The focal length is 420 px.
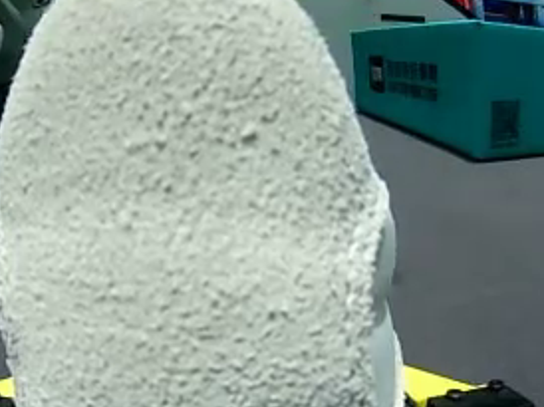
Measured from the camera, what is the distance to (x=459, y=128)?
416 mm

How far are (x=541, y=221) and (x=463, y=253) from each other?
3.37 inches

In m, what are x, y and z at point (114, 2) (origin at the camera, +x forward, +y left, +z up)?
(0.052, 0.022, 0.029)

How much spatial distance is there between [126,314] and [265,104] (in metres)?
0.033

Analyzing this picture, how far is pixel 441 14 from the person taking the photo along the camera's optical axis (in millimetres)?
2590

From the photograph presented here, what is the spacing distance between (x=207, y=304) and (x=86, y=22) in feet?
0.142

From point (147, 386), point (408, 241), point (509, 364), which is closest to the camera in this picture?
point (147, 386)

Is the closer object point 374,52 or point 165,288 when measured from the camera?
point 165,288

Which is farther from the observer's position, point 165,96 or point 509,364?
point 509,364

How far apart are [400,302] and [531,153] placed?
0.323 meters

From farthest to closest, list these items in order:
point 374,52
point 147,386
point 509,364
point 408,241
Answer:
point 374,52 > point 408,241 > point 509,364 > point 147,386

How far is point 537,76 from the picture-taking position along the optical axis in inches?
14.47

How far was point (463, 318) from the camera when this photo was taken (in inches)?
6.77

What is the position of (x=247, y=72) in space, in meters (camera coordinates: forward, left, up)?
(0.055, 0.003, 0.018)

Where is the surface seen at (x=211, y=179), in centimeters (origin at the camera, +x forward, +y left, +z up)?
(5.4, 0.8, 0.3)

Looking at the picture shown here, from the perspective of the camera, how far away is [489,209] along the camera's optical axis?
282mm

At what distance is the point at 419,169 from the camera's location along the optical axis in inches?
15.05

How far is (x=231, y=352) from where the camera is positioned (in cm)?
5.2

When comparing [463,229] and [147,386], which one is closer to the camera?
[147,386]

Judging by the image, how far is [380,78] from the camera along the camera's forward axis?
1.956 feet

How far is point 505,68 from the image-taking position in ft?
1.180

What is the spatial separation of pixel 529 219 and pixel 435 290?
0.413 ft

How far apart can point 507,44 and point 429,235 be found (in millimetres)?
244
